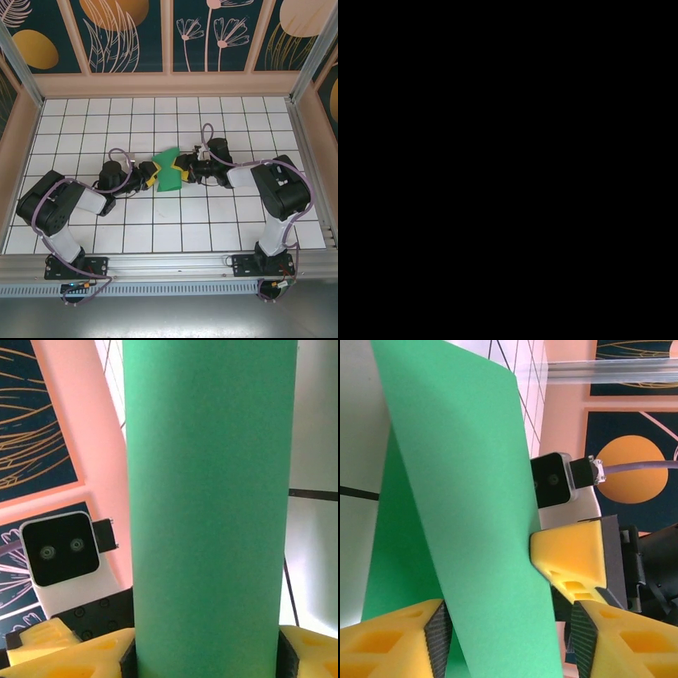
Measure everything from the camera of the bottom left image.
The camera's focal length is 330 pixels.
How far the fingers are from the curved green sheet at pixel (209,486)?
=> The fingertips are 0.052 m from the curved green sheet at pixel (209,486).
